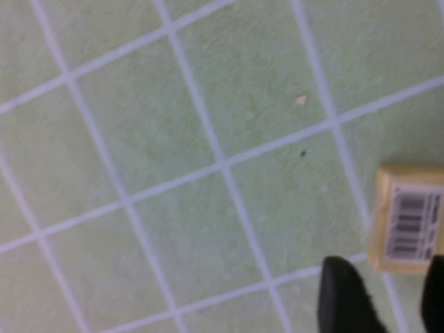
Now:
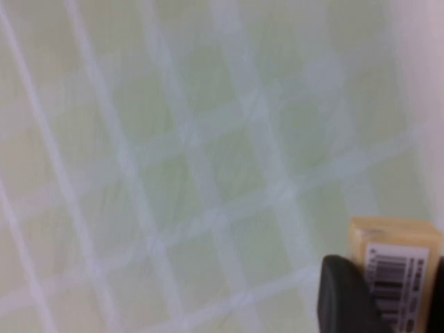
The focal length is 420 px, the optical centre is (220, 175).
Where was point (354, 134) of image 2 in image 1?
out of view
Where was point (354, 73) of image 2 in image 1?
out of view
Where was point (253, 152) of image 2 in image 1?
out of view
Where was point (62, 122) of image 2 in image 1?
out of view
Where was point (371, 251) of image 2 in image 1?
moved
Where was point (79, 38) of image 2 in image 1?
out of view
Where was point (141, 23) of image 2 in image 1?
out of view
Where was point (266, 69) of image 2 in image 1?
out of view
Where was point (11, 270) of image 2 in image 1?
out of view
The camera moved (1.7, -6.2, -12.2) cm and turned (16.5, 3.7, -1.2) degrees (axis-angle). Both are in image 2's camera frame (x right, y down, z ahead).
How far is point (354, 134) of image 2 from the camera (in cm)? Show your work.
In image 1: out of view, so can't triangulate
Depth ≈ 27.3 cm
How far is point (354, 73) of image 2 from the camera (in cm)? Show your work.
In image 1: out of view, so can't triangulate
Depth ≈ 27.4 cm
